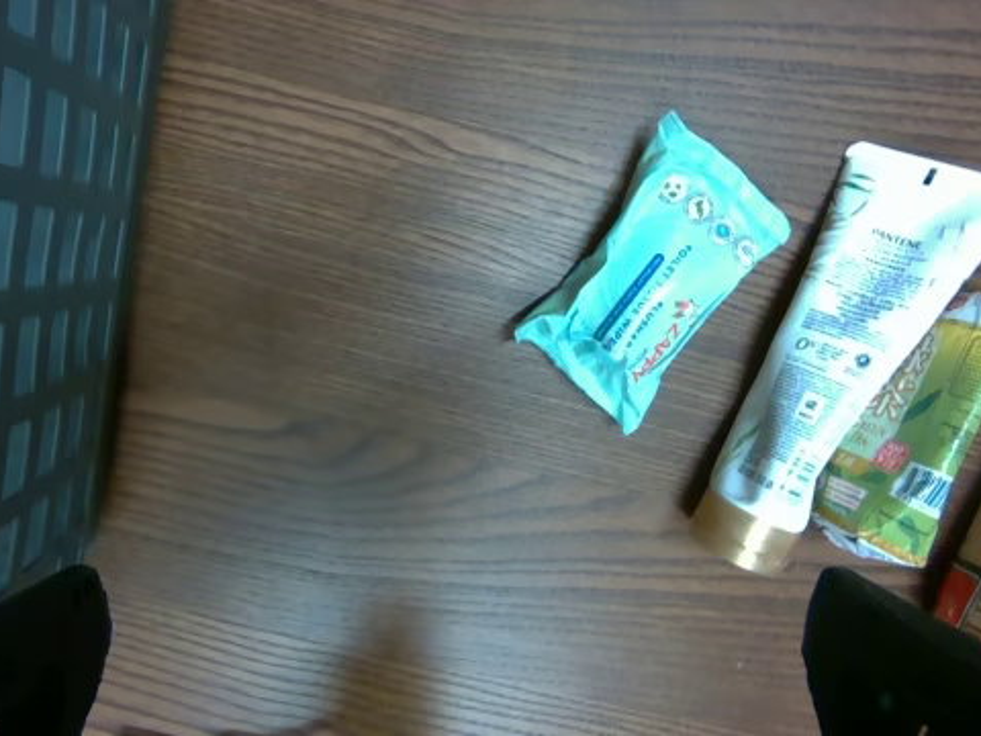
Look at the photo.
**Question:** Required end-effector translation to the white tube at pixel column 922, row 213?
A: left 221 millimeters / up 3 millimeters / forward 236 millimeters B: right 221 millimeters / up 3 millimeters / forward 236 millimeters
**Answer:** B

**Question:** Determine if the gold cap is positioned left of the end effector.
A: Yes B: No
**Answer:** B

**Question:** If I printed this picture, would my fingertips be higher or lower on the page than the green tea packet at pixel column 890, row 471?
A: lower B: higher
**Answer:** A

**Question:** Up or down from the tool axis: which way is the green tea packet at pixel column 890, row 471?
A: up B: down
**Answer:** B

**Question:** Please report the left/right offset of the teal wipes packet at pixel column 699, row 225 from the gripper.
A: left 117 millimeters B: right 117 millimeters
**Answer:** B

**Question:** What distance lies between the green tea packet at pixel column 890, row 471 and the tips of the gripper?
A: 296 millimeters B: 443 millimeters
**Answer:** A

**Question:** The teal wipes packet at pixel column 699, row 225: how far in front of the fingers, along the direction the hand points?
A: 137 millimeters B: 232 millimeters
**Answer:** B

